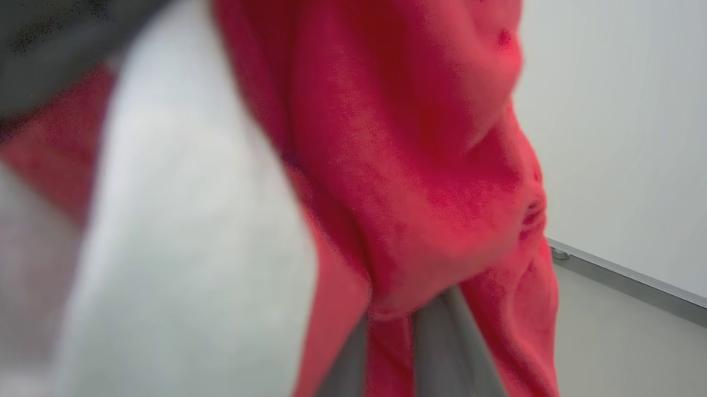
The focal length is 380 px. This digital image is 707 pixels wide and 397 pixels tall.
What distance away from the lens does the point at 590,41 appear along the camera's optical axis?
584 millimetres

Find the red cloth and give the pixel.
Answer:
(413,151)

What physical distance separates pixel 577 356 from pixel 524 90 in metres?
0.50

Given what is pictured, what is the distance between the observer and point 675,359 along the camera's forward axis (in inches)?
24.68

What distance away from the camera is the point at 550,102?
67.9cm

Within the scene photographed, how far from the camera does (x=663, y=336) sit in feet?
2.19

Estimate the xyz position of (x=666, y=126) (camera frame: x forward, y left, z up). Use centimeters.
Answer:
(55.1, -49.3, 11.1)

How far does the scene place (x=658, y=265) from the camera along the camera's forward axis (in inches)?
25.48

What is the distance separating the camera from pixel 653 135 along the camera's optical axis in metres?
0.57

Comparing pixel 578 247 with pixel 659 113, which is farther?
pixel 578 247

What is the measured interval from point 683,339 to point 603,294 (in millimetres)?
146

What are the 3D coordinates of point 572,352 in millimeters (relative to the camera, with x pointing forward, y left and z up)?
(676, -398, -282)

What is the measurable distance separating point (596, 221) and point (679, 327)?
0.25 m

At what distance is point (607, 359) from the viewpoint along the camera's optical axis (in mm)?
654

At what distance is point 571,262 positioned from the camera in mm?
783

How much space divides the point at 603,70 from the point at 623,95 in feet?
0.17
